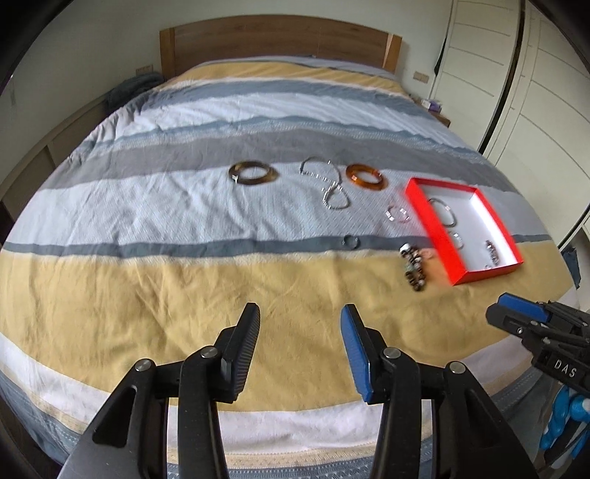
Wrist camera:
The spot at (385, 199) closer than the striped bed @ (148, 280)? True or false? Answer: false
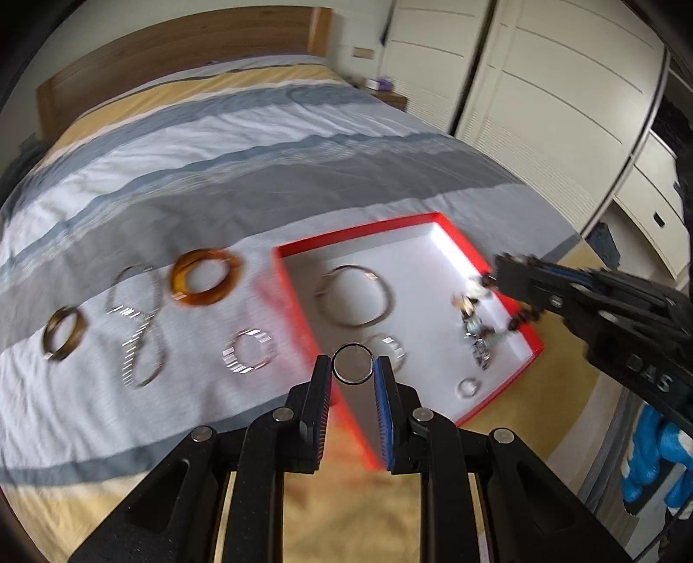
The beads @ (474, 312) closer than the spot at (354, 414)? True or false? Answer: false
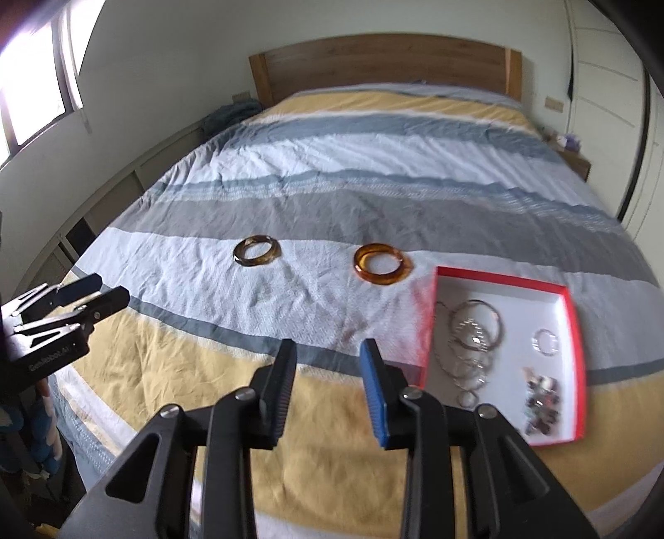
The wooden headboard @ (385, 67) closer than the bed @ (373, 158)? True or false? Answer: false
